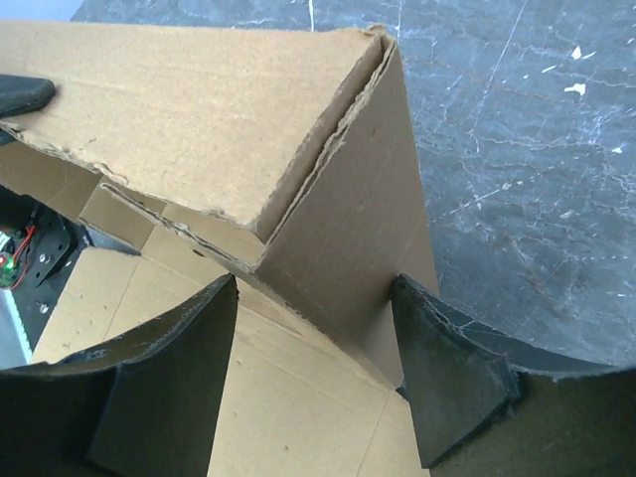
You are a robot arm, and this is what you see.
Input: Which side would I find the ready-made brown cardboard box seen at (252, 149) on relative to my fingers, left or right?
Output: Confirmed: left.
